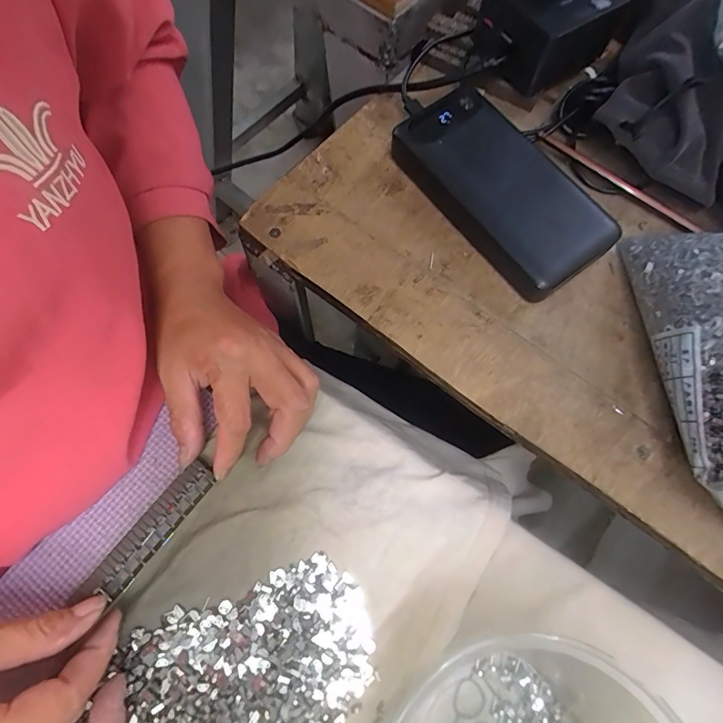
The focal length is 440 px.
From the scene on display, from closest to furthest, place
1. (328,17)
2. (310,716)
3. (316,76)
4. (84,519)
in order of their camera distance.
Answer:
1. (310,716)
2. (84,519)
3. (328,17)
4. (316,76)

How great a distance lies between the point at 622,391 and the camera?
266 millimetres

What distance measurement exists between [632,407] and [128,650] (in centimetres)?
31.8

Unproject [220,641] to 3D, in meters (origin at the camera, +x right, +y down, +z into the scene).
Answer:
(-0.077, 0.154, 0.241)

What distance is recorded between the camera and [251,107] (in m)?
1.347

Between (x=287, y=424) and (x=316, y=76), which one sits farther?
(x=316, y=76)

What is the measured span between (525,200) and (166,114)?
0.250 meters

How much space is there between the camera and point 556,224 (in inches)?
11.00

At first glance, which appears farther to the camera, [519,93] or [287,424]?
[519,93]

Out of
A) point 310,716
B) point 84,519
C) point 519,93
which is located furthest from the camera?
point 519,93

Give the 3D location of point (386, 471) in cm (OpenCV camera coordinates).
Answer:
(1.6, 7.0, 27.8)

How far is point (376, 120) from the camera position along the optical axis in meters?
0.337

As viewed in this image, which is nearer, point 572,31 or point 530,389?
point 530,389

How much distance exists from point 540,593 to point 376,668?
0.345 feet

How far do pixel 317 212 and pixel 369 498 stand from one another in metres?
0.197

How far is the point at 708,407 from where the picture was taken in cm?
22.1

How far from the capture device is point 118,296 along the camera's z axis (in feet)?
0.733

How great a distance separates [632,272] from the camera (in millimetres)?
285

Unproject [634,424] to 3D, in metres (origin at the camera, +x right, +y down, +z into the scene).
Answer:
(0.163, 0.037, 0.263)

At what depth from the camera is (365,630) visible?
246mm

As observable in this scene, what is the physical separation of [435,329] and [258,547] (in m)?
0.171

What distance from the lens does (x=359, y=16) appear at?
1.527 feet
